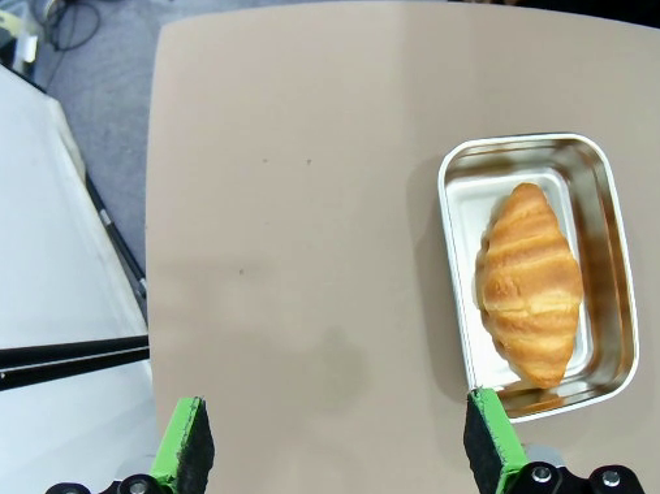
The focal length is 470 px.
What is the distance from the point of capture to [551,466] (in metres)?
0.091

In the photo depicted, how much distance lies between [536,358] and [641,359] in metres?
0.121

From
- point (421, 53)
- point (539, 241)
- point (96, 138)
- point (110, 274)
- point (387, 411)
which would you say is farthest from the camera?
point (96, 138)

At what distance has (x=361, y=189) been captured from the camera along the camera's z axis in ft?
1.146

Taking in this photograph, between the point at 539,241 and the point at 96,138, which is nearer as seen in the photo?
the point at 539,241

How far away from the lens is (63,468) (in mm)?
611

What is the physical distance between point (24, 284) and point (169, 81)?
672mm

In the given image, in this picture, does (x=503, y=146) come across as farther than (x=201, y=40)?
No

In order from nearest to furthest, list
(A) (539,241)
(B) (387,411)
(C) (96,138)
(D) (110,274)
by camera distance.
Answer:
(A) (539,241)
(B) (387,411)
(D) (110,274)
(C) (96,138)

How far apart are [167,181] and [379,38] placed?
20.5cm

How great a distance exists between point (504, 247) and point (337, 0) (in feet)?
4.101

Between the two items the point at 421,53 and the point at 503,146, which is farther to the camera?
the point at 421,53

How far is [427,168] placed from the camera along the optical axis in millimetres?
349

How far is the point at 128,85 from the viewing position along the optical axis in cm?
132.7

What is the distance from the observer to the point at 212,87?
14.32 inches

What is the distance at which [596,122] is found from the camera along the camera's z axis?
1.136 feet

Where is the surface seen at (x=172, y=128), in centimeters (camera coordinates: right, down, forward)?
(-12.8, -9.7, 36.2)

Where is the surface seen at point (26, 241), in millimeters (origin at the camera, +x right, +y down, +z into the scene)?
(-655, -23, 878)

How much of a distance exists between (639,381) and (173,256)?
1.287 feet

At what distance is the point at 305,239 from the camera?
0.348 meters

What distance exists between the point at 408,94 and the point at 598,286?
0.207 metres

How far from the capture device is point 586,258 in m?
0.321

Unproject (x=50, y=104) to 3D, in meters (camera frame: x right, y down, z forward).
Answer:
(-0.893, -0.466, 1.285)
